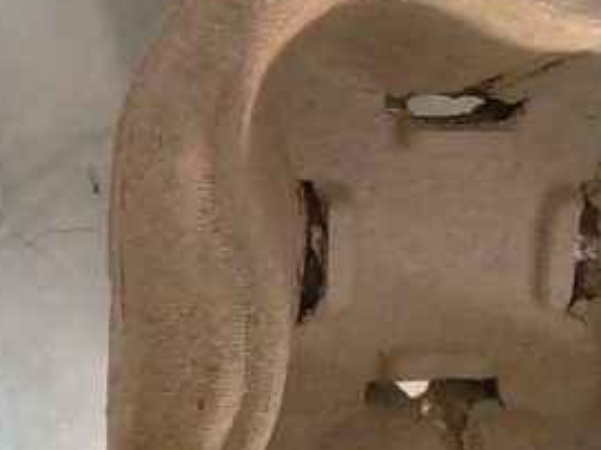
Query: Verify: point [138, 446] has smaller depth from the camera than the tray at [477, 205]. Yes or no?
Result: Yes
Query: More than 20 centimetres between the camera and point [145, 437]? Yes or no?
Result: No
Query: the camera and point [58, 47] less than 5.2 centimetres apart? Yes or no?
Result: No
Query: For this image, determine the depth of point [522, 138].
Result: About 14.3 centimetres
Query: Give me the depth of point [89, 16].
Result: About 12.2 centimetres
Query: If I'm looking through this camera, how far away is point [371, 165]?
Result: About 14.0 centimetres
